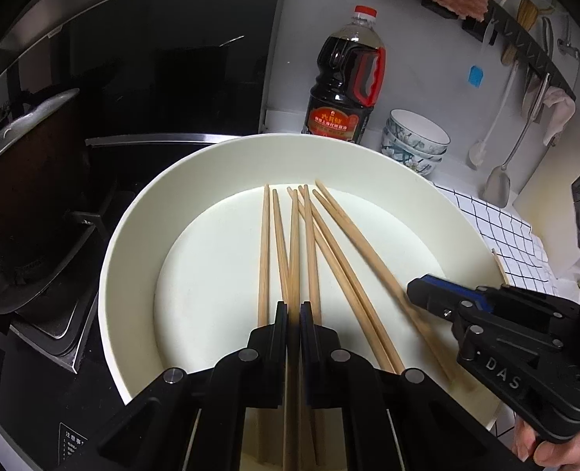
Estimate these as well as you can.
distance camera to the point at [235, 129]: 14 in
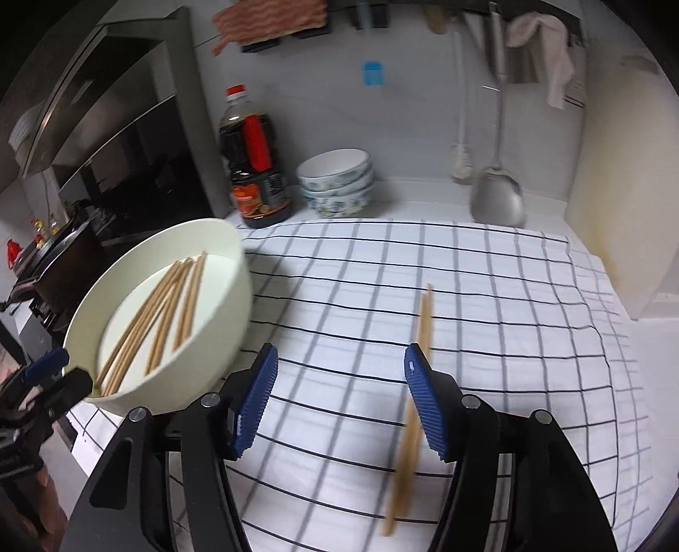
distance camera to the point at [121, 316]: 11 in
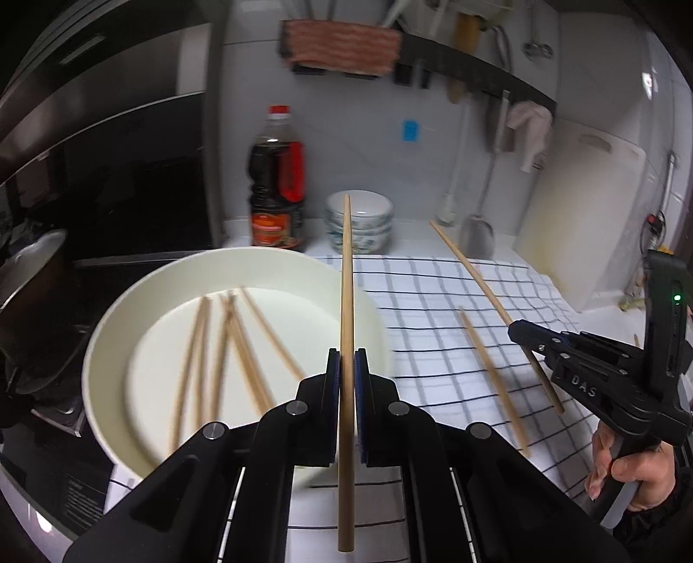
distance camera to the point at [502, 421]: 9 in
